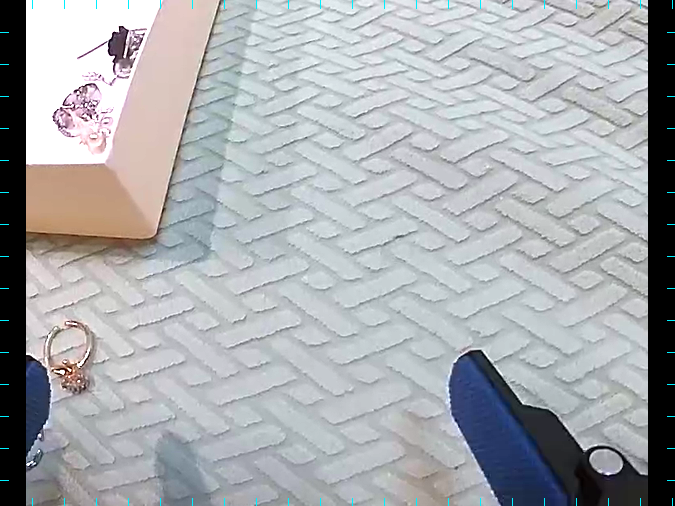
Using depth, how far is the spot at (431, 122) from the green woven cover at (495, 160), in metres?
~0.028 meters
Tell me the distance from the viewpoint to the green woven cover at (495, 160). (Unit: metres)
~0.174 meters
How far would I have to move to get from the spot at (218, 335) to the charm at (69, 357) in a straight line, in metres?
~0.055 meters
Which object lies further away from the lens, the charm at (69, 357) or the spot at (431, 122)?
the spot at (431, 122)
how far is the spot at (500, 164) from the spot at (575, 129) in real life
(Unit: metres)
~0.035 meters
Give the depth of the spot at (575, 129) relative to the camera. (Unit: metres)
~0.172 meters
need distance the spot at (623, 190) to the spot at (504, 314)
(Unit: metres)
~0.065 meters
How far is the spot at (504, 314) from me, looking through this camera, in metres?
~0.153 meters
